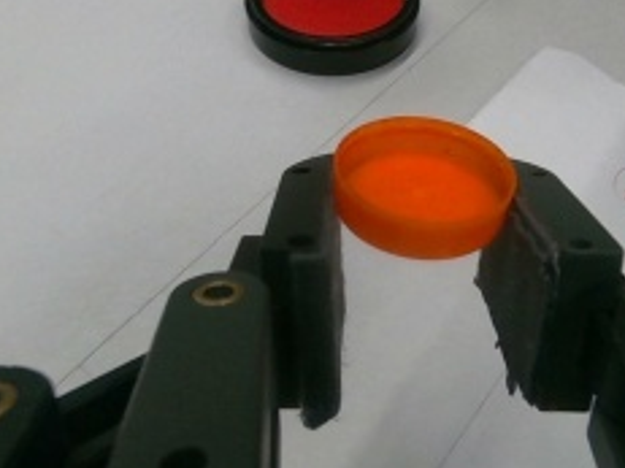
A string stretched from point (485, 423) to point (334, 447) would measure 4.0 centimetres.
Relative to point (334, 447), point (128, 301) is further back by 2.8 centimetres.
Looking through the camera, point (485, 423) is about 14.7 centimetres away.
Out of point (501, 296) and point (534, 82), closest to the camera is point (501, 296).
